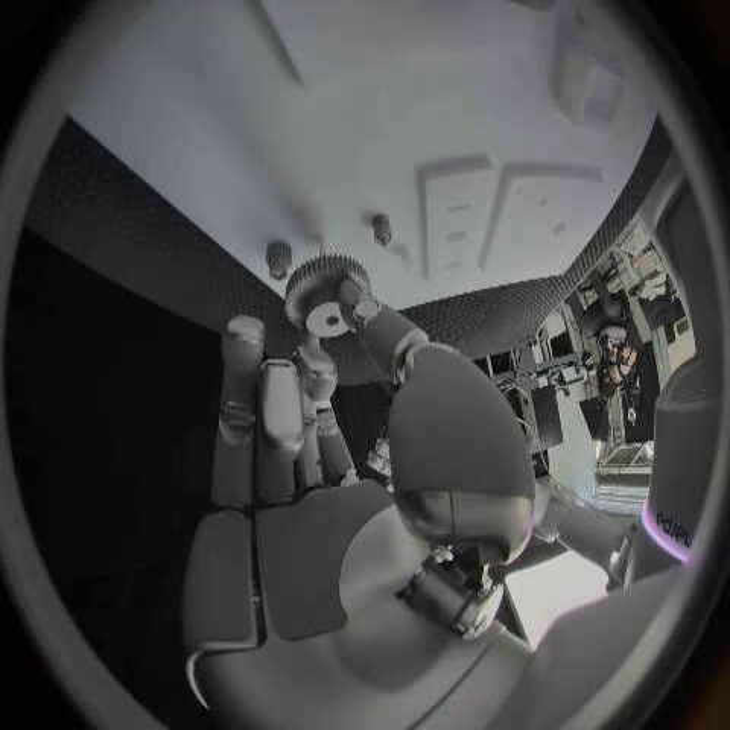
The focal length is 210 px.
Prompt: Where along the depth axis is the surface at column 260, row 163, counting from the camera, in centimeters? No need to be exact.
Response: About 9 cm from the camera.

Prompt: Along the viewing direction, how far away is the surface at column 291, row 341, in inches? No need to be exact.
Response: Depth: 14 in.

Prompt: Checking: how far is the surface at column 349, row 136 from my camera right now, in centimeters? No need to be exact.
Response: Roughly 9 cm.

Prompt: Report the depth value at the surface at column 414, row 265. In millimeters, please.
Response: 200 mm.

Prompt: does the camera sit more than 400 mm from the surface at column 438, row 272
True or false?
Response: false

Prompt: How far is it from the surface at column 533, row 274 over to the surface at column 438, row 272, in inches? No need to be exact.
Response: ~6 in

